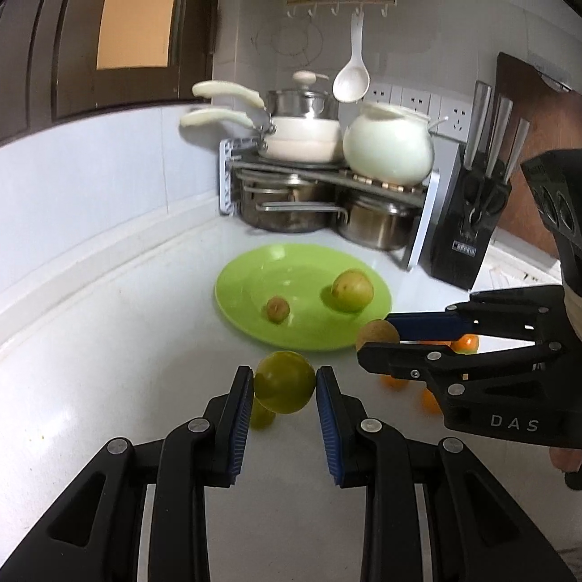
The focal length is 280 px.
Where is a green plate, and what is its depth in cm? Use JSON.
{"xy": [301, 273], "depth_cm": 39.0}
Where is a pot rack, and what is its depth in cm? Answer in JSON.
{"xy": [422, 197], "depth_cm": 36.0}
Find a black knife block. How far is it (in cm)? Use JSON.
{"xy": [477, 198], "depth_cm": 30.4}
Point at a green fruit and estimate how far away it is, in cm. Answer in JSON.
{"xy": [283, 384], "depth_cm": 11.7}
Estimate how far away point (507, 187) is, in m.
0.266
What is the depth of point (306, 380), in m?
0.120
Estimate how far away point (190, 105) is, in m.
0.382
